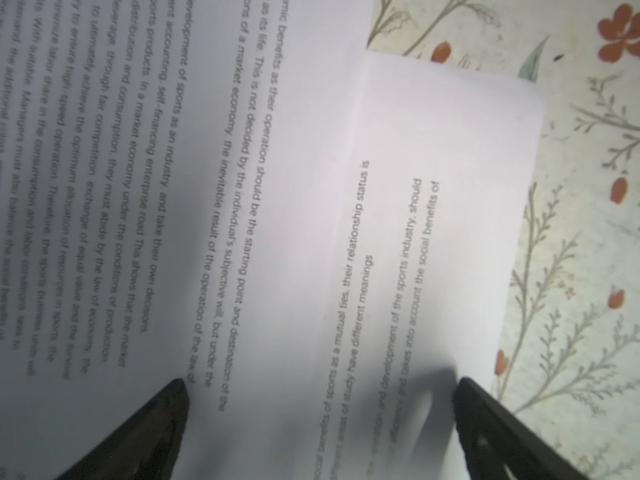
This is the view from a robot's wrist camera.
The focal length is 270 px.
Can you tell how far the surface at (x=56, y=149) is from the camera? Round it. Roughly 4 in.
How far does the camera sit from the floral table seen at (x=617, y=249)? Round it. Roughly 4 in.
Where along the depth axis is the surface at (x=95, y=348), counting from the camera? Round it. Roughly 4 in.
